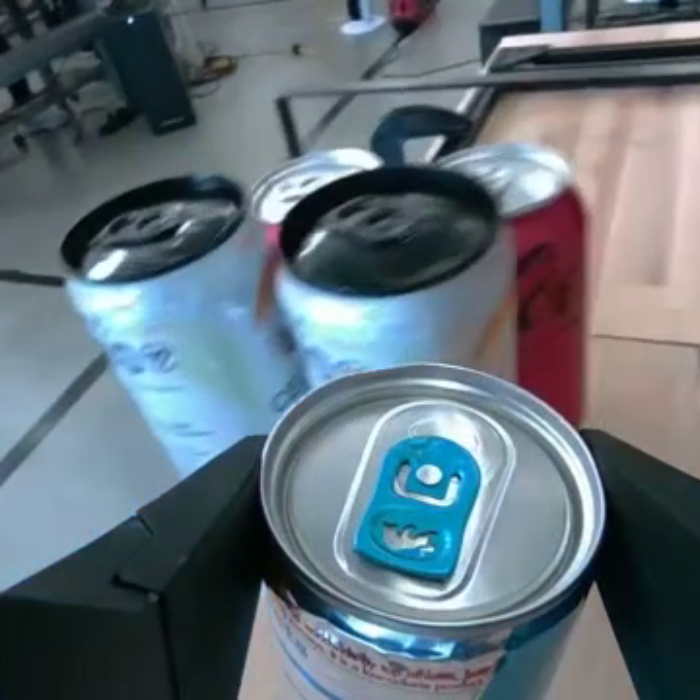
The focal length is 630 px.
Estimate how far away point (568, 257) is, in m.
0.212
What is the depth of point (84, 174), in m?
3.149
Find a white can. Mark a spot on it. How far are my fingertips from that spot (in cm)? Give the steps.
Where the fingertips would meet: pixel (424, 466), depth ≈ 11.0 cm
White can: pixel (160, 251), depth ≈ 16.4 cm
Forward = object depth - fingertip depth = 16.4 - 11.0 = 5.4 cm
Right of the fingertips ≈ -6.3 cm
Down from the fingertips ≈ -4.6 cm
Distance = √(forward² + right² + down²) = √(5.4² + (-6.3)² + (-4.6)²) = 9.5 cm
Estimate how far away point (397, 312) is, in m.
0.134
